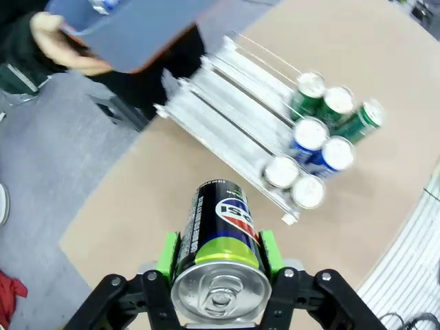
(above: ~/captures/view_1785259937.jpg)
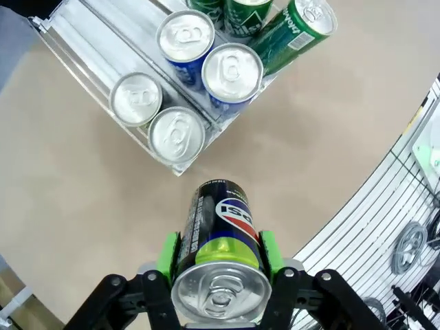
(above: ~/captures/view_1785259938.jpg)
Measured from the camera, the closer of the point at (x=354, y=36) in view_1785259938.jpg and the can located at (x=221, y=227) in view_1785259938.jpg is the can located at (x=221, y=227) in view_1785259938.jpg.
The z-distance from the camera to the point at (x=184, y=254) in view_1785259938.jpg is 12 centimeters.
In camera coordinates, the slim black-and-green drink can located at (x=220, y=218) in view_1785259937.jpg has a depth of 14 centimeters.
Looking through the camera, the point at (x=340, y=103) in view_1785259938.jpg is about 34 centimeters away.
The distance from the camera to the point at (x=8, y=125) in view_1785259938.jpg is 33 centimeters.
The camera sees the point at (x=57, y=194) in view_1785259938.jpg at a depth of 35 centimeters.
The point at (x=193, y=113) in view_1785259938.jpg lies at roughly 22 centimeters from the camera.
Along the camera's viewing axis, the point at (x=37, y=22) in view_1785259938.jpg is 29 centimeters out.
